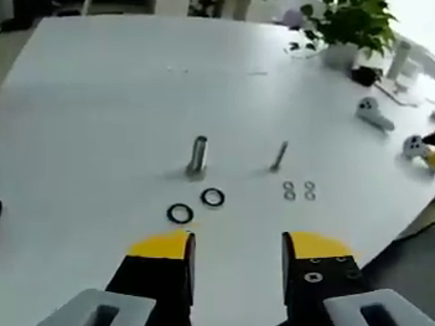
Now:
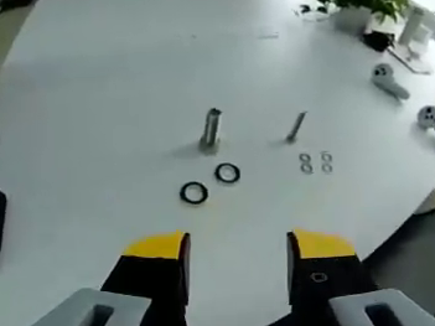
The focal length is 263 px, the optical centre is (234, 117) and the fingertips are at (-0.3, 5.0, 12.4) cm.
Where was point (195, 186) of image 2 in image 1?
[181, 207]
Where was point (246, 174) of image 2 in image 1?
[230, 199]
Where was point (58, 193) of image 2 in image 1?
[52, 207]
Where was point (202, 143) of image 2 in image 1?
[189, 168]
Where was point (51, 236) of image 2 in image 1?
[43, 245]
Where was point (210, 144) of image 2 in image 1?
[196, 170]
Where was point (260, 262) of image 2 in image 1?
[244, 280]
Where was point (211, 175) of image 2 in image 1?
[197, 198]
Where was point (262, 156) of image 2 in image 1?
[246, 183]
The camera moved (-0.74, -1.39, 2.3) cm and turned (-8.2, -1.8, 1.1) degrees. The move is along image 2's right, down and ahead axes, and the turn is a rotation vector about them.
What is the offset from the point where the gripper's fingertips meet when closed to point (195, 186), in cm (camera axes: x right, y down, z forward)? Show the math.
Same point in image 1: (181, 207)
Lens distortion: too large to triangulate
Estimated depth ≈ 32.1 cm
Right of the camera ≈ -5.0 cm
Down from the camera ≈ 8.6 cm
From the fingertips = (right, down, depth) - fingertips = (-5.0, 8.6, 32.1) - (-0.3, 5.0, 12.4) = (-4.7, 3.6, 19.7) cm
Between the fingers? no
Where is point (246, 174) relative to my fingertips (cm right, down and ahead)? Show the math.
Same point in image 1: (230, 199)
Lens distortion: too large to triangulate
Estimated depth ≈ 35.1 cm
Right of the camera = (x - centre x) · depth / focal length = (246 - 234) · 35.1 / 263 = 1.6 cm
Down from the camera = (y - centre y) · depth / focal length = (174 - 117) · 35.1 / 263 = 7.6 cm
From the fingertips = (right, down, depth) - fingertips = (1.6, 7.6, 35.1) - (-0.3, 5.0, 12.4) = (1.9, 2.6, 22.7) cm
Between the fingers? no
